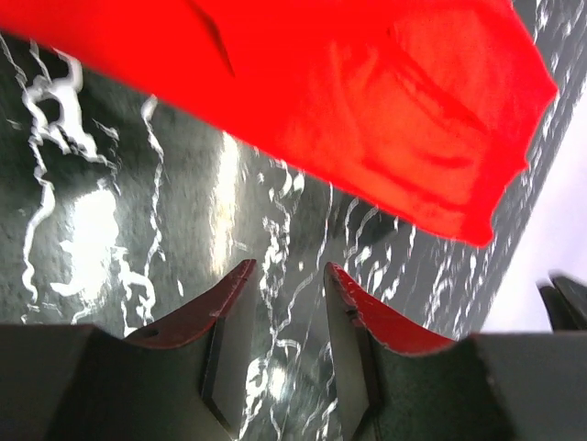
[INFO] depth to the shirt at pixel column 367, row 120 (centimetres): 26
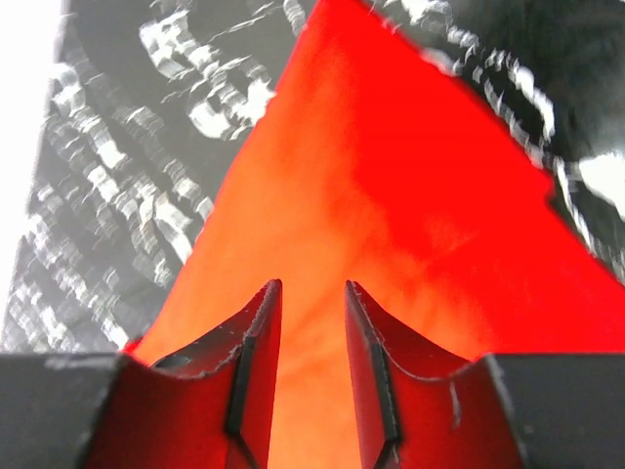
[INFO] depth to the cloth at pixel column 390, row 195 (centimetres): 18
